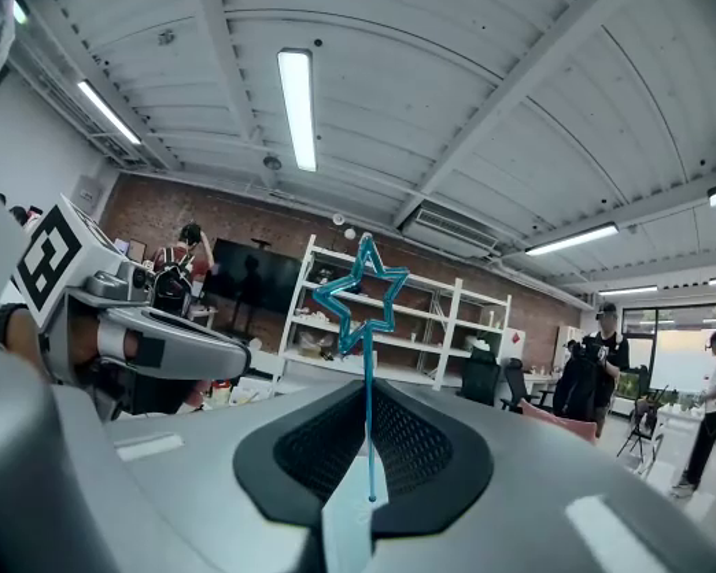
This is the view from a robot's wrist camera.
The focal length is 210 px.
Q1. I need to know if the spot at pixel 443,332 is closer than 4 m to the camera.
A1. Yes.

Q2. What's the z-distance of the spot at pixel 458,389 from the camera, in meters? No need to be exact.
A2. Approx. 2.8 m.

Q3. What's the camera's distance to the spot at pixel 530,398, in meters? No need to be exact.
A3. Approx. 2.0 m.

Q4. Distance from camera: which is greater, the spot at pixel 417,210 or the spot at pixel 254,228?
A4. The spot at pixel 254,228.

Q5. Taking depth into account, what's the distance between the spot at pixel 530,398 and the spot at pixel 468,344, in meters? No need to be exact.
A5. Approx. 1.1 m.

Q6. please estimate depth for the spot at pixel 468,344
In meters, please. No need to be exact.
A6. Approx. 2.8 m.

